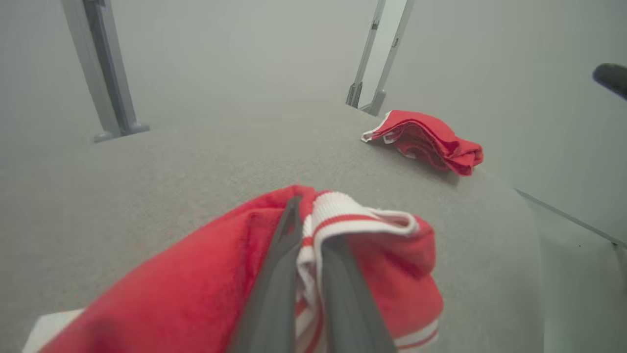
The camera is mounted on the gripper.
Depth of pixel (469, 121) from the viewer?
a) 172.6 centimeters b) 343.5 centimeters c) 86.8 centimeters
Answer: c)
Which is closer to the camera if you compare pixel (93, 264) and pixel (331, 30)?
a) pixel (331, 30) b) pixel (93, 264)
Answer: b)
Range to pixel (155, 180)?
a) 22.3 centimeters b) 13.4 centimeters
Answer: a)
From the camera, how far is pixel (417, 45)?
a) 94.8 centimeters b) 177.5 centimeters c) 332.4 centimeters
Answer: a)
